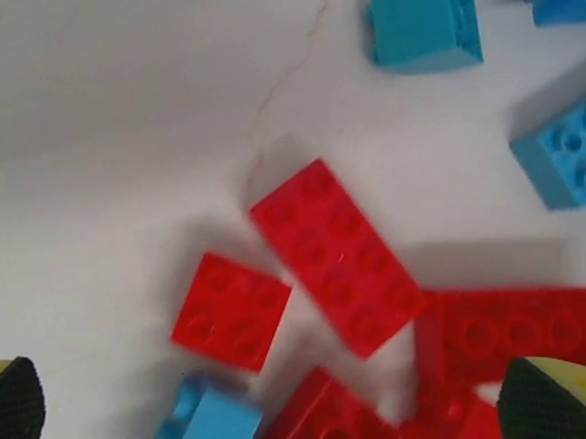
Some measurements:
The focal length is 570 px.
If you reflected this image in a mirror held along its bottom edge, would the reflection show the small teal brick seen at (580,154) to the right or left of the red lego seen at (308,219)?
Right.
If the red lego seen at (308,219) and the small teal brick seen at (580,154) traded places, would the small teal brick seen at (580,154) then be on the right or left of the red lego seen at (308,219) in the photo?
Left.
